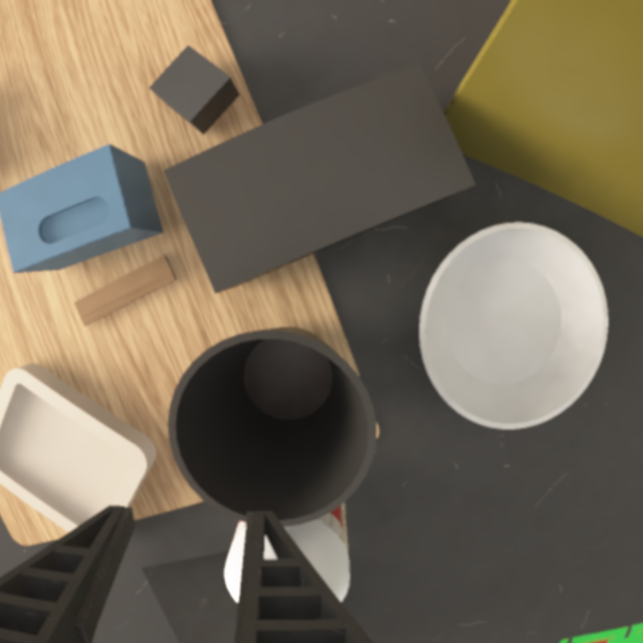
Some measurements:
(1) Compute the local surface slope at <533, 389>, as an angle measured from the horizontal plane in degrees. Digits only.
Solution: 45
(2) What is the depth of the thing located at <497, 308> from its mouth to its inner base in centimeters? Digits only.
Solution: 2
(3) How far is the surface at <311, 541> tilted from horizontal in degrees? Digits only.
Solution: 60
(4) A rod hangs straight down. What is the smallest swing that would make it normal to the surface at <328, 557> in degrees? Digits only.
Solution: 60
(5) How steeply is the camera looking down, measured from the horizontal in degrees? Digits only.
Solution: 83
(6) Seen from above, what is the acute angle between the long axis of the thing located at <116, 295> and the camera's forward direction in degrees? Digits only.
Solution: 64
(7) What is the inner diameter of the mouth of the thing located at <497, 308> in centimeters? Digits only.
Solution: 10
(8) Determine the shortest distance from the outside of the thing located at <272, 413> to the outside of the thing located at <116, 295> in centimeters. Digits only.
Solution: 5
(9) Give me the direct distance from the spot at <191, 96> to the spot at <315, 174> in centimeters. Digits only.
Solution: 8
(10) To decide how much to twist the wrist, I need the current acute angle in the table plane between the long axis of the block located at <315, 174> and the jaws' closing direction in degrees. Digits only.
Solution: 23
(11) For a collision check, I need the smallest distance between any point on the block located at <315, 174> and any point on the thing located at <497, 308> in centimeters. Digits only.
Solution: 2
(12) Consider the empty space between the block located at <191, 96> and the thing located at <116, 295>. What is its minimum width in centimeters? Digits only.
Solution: 7
